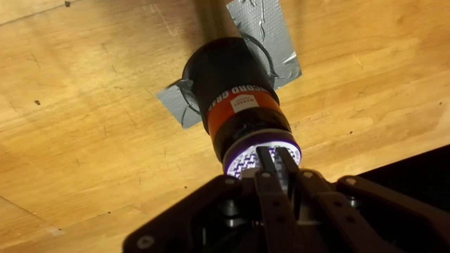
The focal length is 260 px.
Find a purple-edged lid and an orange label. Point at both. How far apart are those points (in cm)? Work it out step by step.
Purple-edged lid: pixel (239, 161), depth ≈ 19.8 cm
Orange label: pixel (246, 97), depth ≈ 22.3 cm
Gap across the image ≈ 5.3 cm
Depth gap = 22.3 − 19.8 = 2.5 cm
Straight-line distance = √(gap across the image² + depth gap²) = √(5.3² + 2.5²) = 5.9 cm
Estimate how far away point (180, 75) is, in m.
0.290
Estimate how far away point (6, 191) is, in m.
0.347
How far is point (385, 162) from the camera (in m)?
0.546
